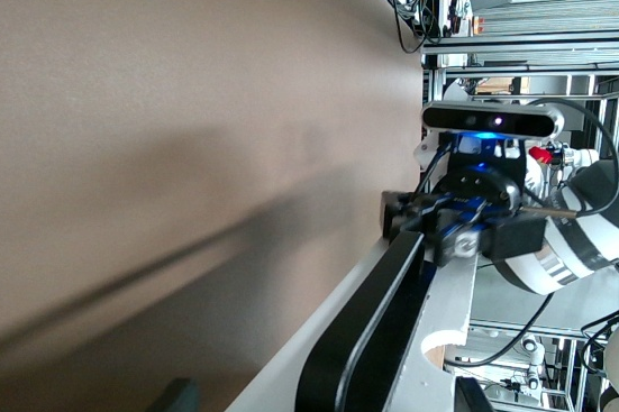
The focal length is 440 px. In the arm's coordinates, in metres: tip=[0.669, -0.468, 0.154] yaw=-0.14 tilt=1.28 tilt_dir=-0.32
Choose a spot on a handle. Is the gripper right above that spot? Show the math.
Handle: pixel (374, 320)
Spot straight below the gripper: (327, 387)
Error right in the image ≈ 0.005 m
Error up in the image ≈ 0.028 m
Image right, in the arm's axes = (cos(yaw), sin(yaw)) = (cos(-0.14), sin(-0.14)) = (0.990, -0.140)
Image up, in the arm's axes = (-sin(yaw), cos(yaw)) = (0.140, 0.990)
Move = error right * image right + error up * image up = 0.005 * (0.990, -0.140) + 0.028 * (0.140, 0.990) = (0.009, 0.027) m
Goal = tip + move = (0.669, -0.468) + (0.009, 0.027) = (0.678, -0.441) m
Distance to move = sqrt(0.009^2 + 0.027^2) = 0.028 m
Lined up (within 0.02 m)? 0.028 >= 0.02, so no
